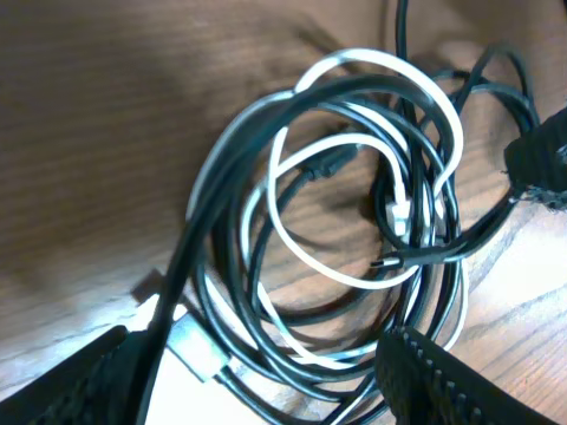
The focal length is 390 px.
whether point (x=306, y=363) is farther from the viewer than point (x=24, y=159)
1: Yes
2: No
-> 1
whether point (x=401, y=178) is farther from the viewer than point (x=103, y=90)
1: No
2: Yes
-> 2
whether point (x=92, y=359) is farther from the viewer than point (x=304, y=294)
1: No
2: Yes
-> 1
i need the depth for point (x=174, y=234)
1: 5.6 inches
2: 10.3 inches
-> 1
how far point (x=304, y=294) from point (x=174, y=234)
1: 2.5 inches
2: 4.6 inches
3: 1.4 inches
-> 1
